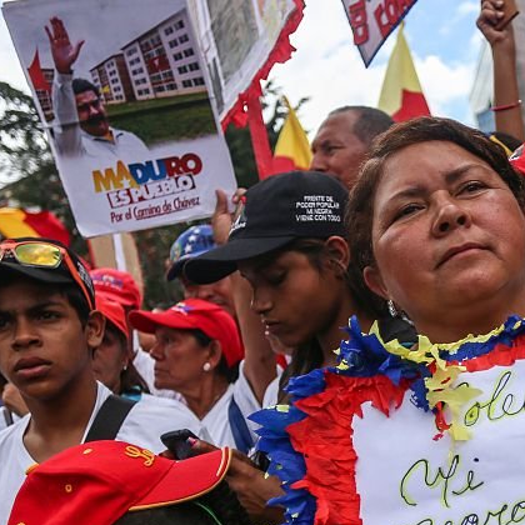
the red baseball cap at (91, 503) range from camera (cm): 122.3
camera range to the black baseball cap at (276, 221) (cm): 156.1
